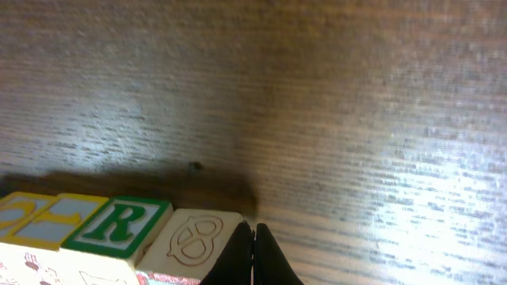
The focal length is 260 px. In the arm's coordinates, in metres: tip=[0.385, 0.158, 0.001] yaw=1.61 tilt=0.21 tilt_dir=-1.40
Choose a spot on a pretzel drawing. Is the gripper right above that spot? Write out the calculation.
Pretzel drawing: at (194, 237)
Going straight down, the gripper lands at: (255, 219)
Offset right in the image ≈ -0.019 m
Offset up in the image ≈ 0.003 m
Image right, in the arm's axes = (cos(yaw), sin(yaw)) = (cos(1.61), sin(1.61)) = (-0.039, 0.999)
Image up, in the arm's axes = (-sin(yaw), cos(yaw)) = (-0.999, -0.039)
Move = offset right · image right + offset up · image up = -0.019 · (-0.039, 0.999) + 0.003 · (-0.999, -0.039) = (-0.002, -0.019) m
Goal = tip + move = (0.385, 0.158) + (-0.002, -0.019) = (0.383, 0.139) m
Distance to move = √((-0.002)² + (-0.019)²) = 0.019 m
Lined up (within 0.02 m)? 0.019 < 0.02, so yes
